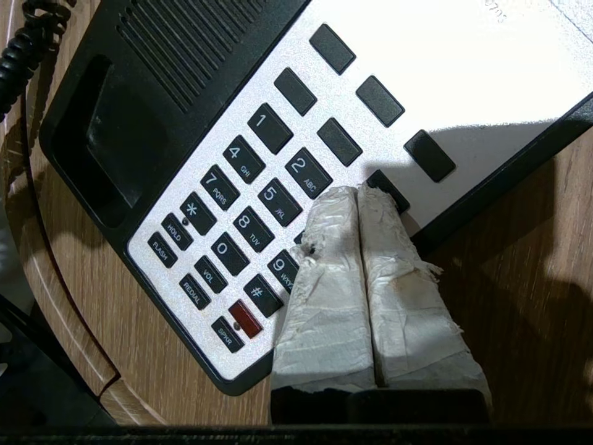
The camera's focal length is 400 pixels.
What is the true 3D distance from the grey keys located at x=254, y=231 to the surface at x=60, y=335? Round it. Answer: 0.16 m
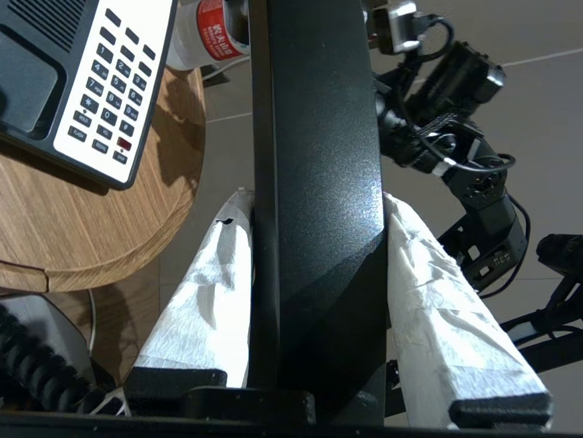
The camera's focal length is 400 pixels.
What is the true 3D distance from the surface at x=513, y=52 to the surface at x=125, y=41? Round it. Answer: 0.90 m
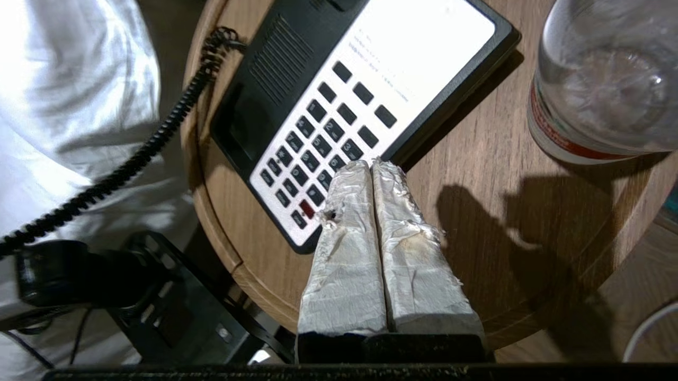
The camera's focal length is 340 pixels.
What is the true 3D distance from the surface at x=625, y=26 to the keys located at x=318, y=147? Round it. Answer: 0.18 m
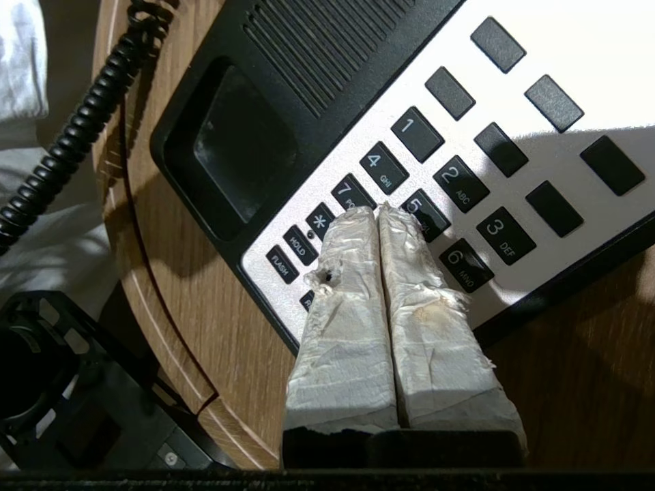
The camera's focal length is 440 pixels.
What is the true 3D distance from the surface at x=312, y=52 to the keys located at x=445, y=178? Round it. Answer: 0.06 m
